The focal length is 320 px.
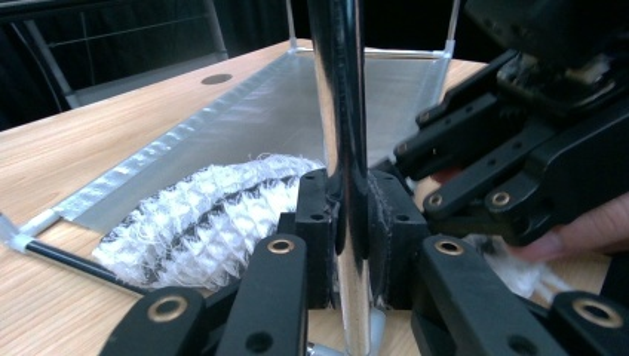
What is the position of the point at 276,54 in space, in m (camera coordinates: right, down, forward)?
(-0.074, -0.238, 0.616)

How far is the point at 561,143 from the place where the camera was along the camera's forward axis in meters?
0.099

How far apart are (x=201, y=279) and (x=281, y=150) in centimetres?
17.0

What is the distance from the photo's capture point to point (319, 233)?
76 millimetres

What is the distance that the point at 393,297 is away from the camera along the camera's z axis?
79 millimetres

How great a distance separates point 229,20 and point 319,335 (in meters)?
2.160

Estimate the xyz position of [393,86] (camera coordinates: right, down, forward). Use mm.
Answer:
(103, -120, 422)

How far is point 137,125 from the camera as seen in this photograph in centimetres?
40.6

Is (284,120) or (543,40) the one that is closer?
(543,40)

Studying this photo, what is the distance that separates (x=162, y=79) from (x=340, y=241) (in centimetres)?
177.0

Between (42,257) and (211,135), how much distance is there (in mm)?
184

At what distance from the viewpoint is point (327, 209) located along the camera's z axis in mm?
82

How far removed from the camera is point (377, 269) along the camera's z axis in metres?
0.082

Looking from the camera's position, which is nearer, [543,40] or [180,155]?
[543,40]

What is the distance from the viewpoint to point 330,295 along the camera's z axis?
0.263 ft

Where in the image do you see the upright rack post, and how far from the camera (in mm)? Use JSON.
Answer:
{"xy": [341, 111], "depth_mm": 73}

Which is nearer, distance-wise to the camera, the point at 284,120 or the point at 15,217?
the point at 15,217

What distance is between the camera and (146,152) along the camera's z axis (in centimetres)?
34.1
